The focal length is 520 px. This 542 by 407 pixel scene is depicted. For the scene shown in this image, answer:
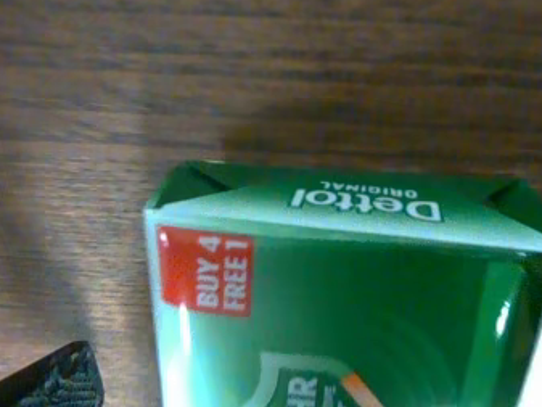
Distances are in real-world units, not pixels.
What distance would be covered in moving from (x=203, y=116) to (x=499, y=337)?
5.7cm

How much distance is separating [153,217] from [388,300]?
3.2 cm

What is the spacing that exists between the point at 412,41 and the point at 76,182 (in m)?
0.063

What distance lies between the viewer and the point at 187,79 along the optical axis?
8.8 cm

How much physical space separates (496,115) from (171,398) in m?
0.066

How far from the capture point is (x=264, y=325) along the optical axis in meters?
0.070

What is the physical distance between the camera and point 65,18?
0.087m

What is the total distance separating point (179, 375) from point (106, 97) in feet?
0.152

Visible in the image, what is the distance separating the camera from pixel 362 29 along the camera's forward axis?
8.0 cm

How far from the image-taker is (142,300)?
0.346ft

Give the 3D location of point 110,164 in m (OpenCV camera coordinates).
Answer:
(-0.027, -0.007, 0.095)

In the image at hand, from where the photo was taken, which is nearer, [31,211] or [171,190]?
[171,190]

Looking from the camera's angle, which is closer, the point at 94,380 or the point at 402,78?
the point at 402,78

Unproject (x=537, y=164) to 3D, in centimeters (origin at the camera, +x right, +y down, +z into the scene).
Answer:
(4.5, -0.6, 8.3)

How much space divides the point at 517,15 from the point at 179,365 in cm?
7.2

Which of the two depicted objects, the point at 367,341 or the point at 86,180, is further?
the point at 86,180

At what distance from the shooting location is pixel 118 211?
99 millimetres

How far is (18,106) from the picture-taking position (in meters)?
0.094

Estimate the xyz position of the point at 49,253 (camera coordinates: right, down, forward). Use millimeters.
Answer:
(-41, 9, 104)

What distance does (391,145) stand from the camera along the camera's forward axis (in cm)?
8.6

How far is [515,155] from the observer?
8.3 cm
